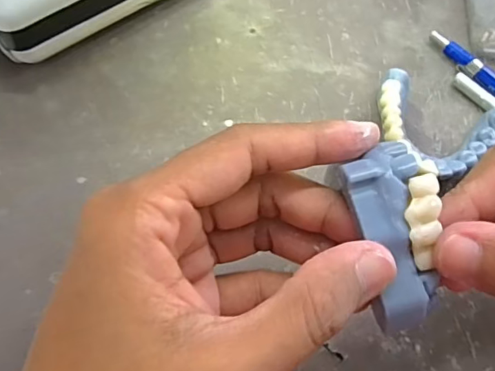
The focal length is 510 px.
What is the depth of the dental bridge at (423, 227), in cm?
15.4
